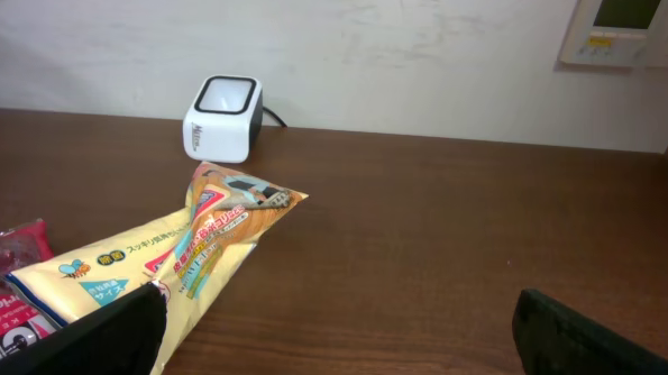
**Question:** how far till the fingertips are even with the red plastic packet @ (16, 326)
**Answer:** 0.101 meters

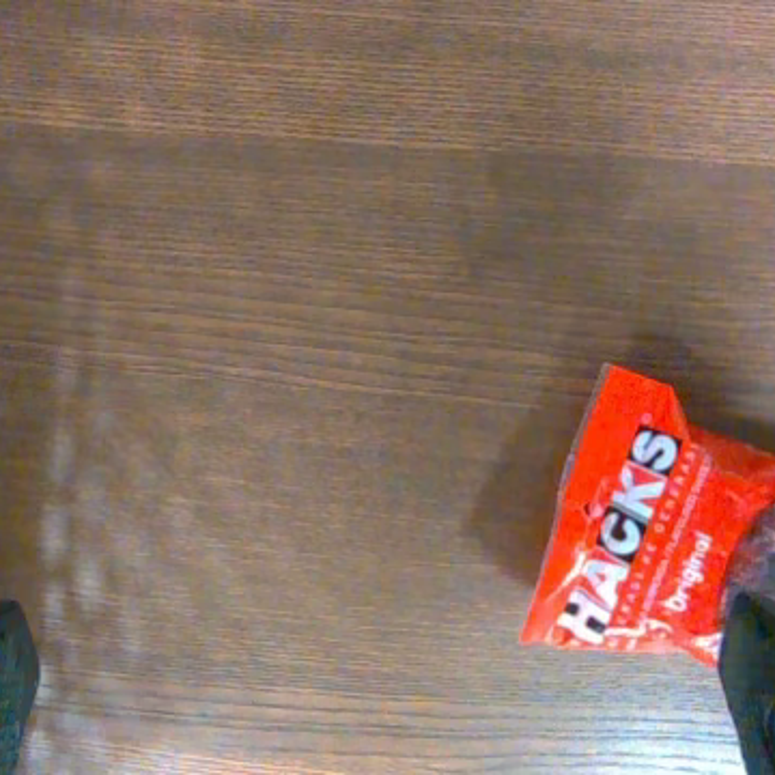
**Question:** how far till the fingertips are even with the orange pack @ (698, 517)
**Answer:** 0.138 meters

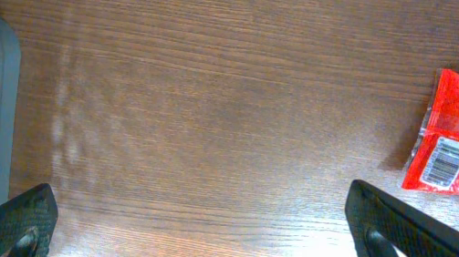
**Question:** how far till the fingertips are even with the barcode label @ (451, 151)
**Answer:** 0.139 meters

